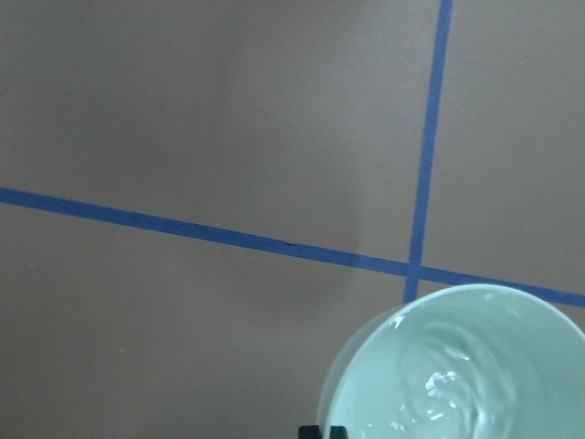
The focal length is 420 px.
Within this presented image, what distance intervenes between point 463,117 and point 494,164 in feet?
0.14

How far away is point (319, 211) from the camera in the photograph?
0.29 m

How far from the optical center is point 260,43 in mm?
293

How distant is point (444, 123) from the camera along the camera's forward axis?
0.31 meters

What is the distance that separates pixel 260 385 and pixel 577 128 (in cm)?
30.3

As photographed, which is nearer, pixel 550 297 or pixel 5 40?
pixel 5 40

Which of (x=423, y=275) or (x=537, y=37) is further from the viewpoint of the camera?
(x=537, y=37)

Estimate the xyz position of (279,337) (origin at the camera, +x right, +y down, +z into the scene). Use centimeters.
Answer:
(-0.9, 7.7, 28.4)

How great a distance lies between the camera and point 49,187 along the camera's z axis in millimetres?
270

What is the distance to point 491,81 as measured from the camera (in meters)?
0.32

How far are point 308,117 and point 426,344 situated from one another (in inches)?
6.49

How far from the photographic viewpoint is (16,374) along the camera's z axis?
26.2 cm

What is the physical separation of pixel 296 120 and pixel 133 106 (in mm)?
108

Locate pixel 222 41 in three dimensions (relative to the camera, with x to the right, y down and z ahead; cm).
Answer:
(-4.8, -12.3, 28.9)

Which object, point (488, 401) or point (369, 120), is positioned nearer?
point (488, 401)

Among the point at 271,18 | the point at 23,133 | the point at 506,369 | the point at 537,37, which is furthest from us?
the point at 537,37

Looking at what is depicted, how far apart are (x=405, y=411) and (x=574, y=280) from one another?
184mm

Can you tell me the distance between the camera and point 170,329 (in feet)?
0.90

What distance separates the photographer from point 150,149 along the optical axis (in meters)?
0.28

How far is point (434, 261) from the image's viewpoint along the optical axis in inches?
11.85

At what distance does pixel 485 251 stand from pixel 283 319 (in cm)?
15.4

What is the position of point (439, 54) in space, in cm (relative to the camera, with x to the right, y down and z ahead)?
(10.7, -12.2, 31.0)

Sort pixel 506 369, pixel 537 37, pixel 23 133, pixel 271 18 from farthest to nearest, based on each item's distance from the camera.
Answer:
pixel 537 37
pixel 271 18
pixel 23 133
pixel 506 369
